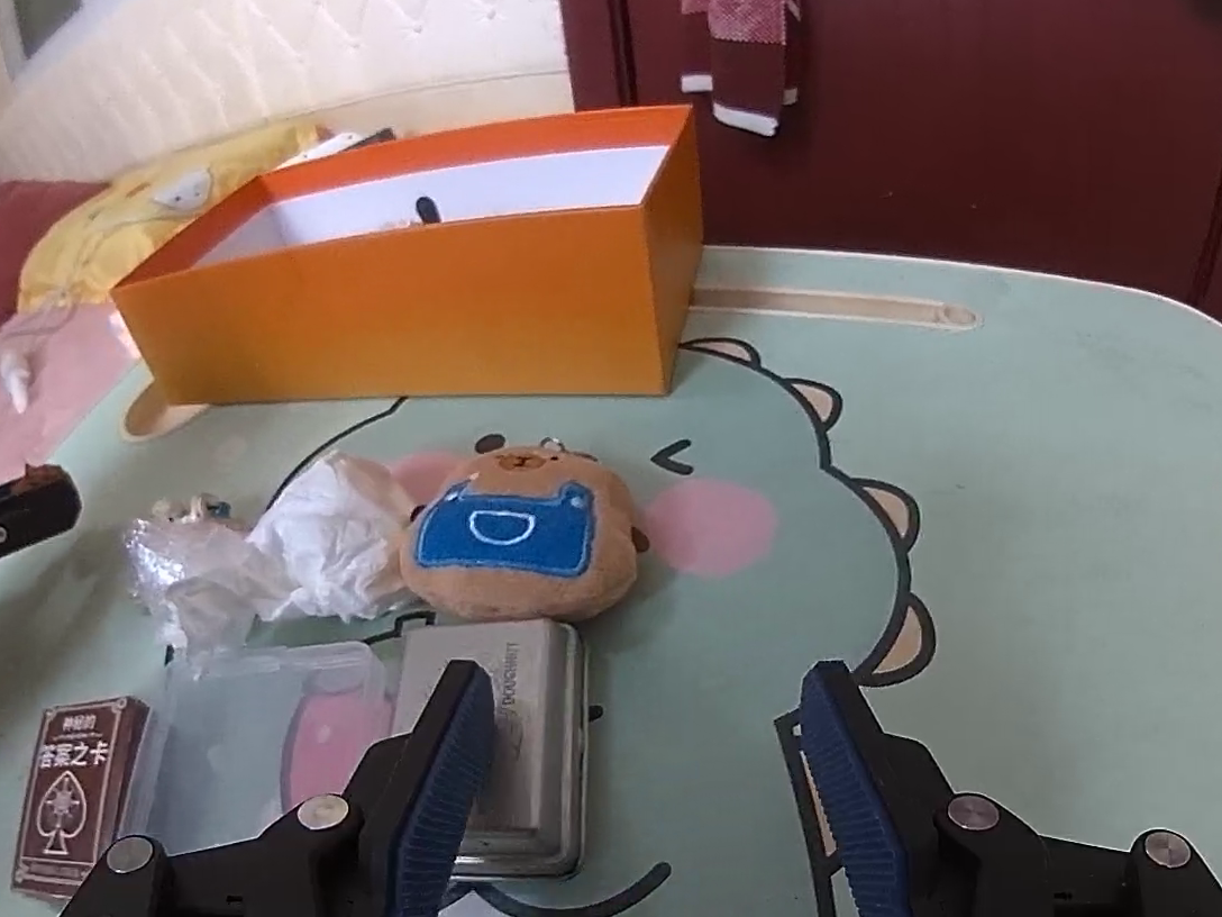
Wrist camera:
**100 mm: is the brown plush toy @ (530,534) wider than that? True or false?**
false

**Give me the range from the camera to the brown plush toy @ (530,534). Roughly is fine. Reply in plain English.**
The distance between the lens and the brown plush toy @ (530,534) is 0.15 m.

